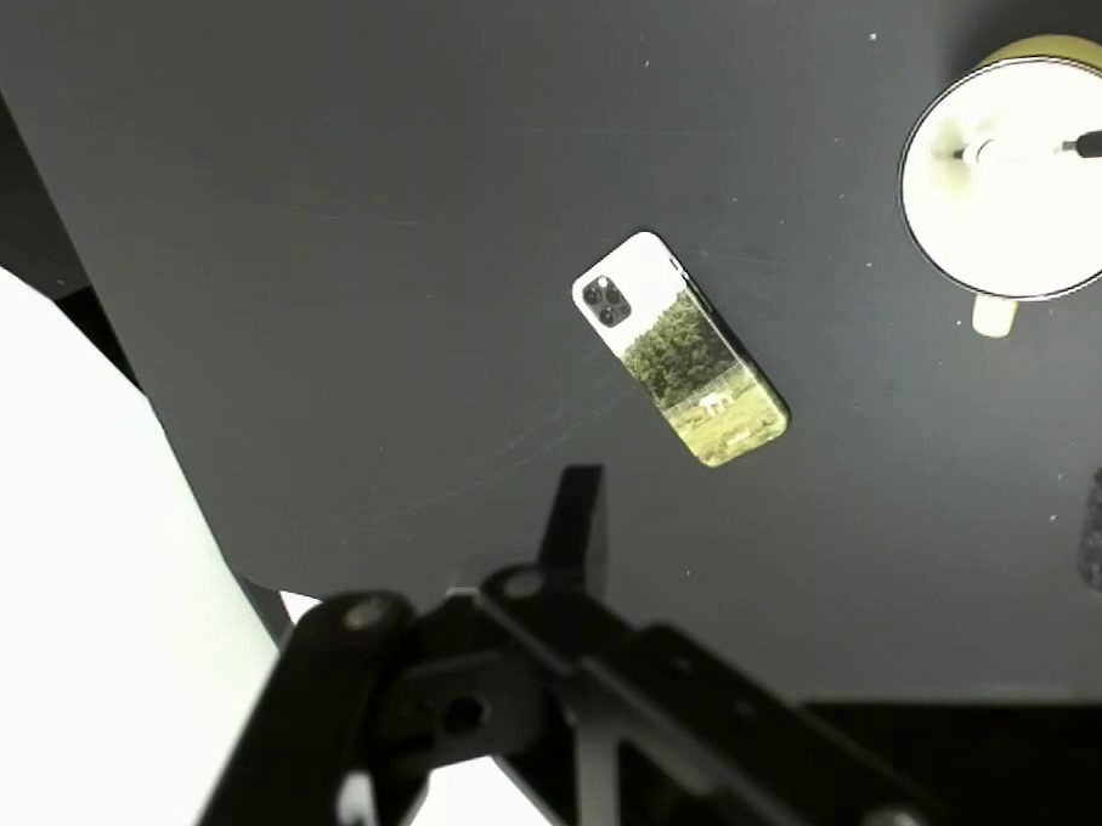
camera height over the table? 0.452 m
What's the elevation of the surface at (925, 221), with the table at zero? 0.090 m
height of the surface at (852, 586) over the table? 0.000 m
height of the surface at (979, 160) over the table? 0.083 m
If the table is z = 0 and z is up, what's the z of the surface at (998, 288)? 0.092 m
